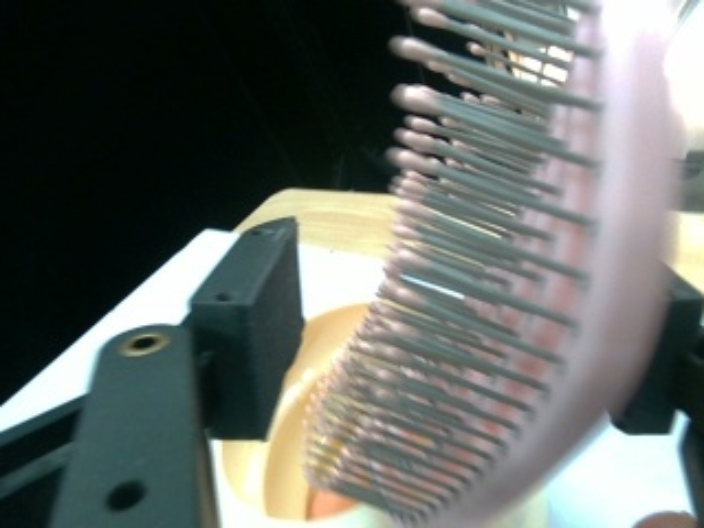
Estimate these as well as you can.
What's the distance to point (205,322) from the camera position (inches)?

3.1 inches

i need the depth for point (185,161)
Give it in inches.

45.1 inches

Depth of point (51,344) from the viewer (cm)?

105.7 centimeters

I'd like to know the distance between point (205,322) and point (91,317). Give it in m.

1.155 meters

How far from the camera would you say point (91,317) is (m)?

1.092 meters

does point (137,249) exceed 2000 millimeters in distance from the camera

no

